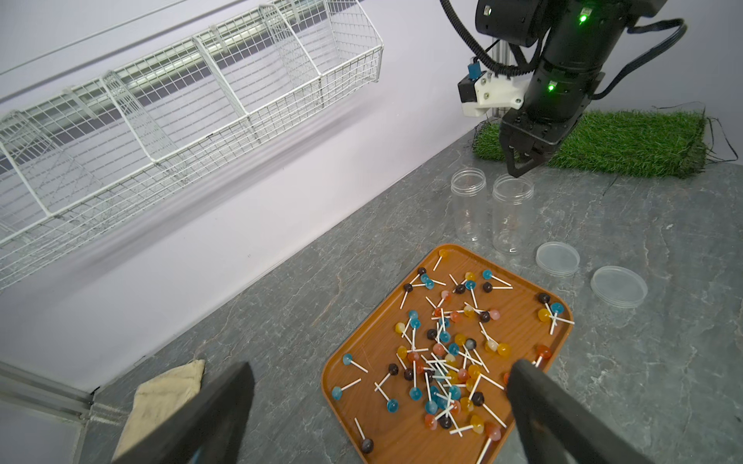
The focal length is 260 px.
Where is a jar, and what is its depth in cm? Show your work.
Position in the image: (468, 179)
Endpoints: (467, 167), (473, 241)
Apparent size = √((473 - 467)² + (241 - 167)²) = 74 px
Actual size ≈ 12.9 cm
Distance = focal length × actual size / apparent size = 260 × 12.9 / 74 = 45.3 cm
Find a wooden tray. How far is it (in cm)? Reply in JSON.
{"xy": [406, 442], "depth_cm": 30.3}
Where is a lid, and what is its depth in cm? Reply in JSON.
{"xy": [617, 285], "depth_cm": 35.2}
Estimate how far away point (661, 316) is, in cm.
31.7
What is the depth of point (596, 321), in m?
0.335
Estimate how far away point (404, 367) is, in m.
0.357
